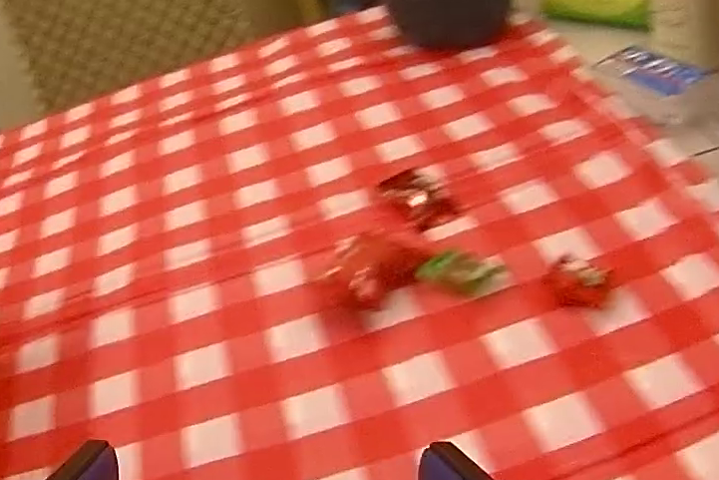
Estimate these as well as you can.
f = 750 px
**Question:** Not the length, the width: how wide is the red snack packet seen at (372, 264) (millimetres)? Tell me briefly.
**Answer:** For the red snack packet seen at (372, 264), the width is 41 millimetres.

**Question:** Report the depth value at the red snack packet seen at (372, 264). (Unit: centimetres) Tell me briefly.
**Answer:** The camera is separated from the red snack packet seen at (372, 264) by 40.9 centimetres.

